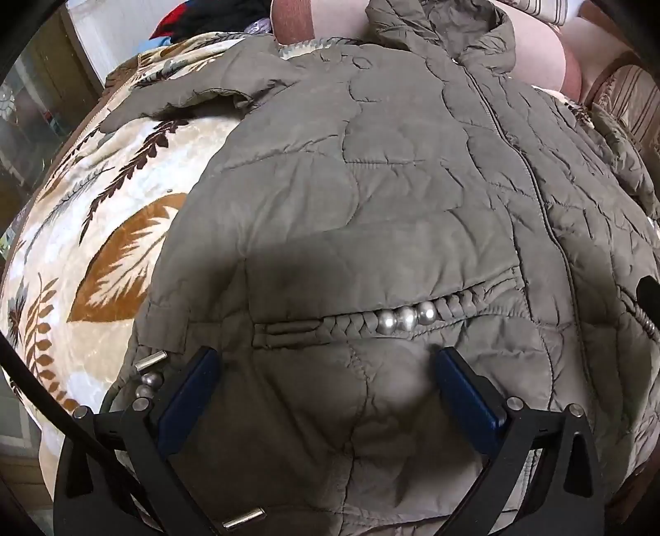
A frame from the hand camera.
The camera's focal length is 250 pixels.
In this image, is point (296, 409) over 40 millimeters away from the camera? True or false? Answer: true
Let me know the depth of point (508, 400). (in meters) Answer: It's about 0.063 meters away.
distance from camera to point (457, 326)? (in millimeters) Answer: Approximately 109 millimeters.
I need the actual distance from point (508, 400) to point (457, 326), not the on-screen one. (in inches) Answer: Roughly 2.0 inches.
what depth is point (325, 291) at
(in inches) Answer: Approximately 4.5 inches.
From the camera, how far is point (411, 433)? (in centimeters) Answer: 8.8 centimeters or so.
